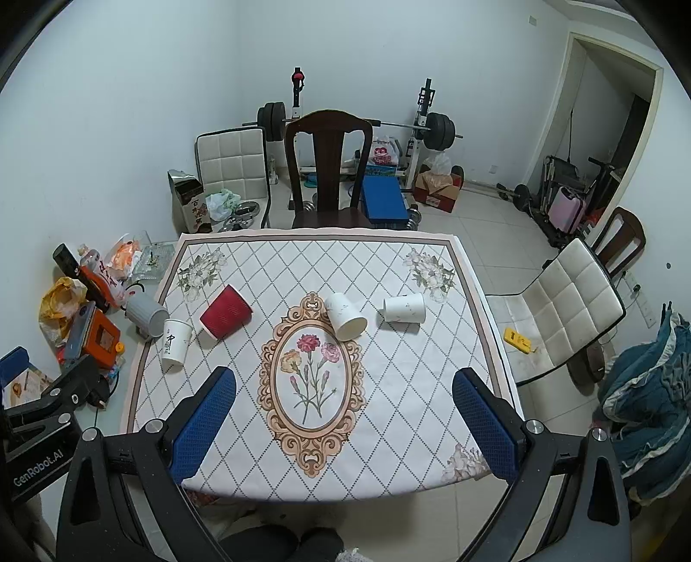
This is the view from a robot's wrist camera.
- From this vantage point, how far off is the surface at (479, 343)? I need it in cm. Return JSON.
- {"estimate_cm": 59.6}
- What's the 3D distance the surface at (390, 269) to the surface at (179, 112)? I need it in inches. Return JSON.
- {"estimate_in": 51.0}
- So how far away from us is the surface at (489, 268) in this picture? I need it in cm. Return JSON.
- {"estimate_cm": 181.4}
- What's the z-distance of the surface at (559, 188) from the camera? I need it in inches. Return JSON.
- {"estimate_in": 77.5}
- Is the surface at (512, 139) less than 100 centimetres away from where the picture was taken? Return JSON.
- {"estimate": false}
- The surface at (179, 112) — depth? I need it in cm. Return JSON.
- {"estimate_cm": 92.2}
